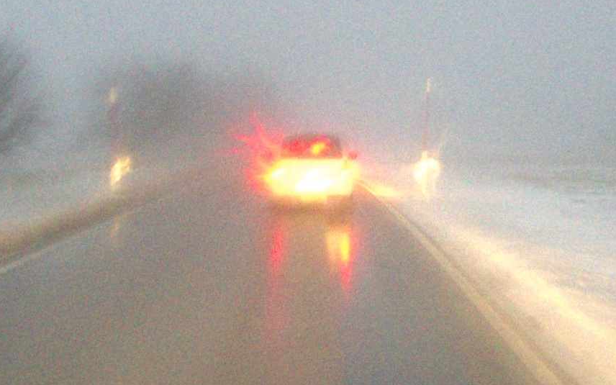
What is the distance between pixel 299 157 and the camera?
21.7 meters

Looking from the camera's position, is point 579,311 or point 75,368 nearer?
point 75,368

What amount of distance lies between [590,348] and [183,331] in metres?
2.96

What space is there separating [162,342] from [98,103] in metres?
17.6

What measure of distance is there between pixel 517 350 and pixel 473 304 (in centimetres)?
201

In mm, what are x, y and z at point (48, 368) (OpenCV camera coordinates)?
(-1591, 1027, 7287)

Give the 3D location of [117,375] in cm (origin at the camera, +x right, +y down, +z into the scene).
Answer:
(-118, 108, 733)

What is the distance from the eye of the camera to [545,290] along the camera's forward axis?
35.4 ft

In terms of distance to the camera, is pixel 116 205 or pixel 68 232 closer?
pixel 68 232

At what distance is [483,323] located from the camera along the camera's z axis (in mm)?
9088

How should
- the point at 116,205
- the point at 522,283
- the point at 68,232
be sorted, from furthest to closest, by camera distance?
the point at 116,205 → the point at 68,232 → the point at 522,283

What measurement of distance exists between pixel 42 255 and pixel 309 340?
6206mm

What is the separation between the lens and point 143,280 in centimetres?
1118

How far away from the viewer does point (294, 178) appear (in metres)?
21.6

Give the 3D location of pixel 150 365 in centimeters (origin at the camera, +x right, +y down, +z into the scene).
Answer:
(-99, 104, 747)

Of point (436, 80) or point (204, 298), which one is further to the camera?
point (436, 80)

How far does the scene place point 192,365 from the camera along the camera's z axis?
7679mm

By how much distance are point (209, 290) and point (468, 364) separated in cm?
384

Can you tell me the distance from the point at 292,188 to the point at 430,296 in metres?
11.3

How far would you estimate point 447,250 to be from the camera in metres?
14.2

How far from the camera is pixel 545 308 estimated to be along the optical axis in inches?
388

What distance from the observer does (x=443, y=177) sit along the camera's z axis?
25504 mm

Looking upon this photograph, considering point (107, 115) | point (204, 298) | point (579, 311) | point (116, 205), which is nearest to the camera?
point (579, 311)
